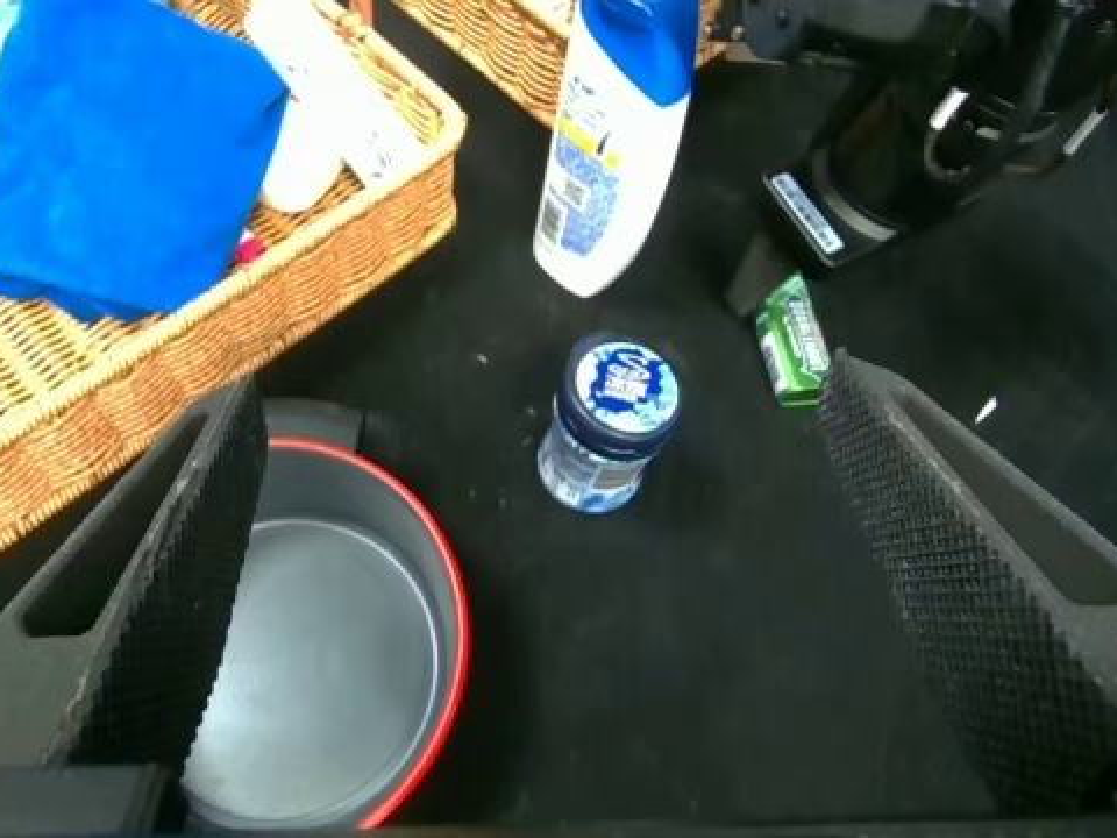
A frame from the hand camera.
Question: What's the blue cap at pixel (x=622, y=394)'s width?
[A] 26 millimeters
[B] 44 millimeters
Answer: [B] 44 millimeters

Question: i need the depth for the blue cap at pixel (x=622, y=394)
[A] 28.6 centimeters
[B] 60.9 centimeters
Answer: [A] 28.6 centimeters

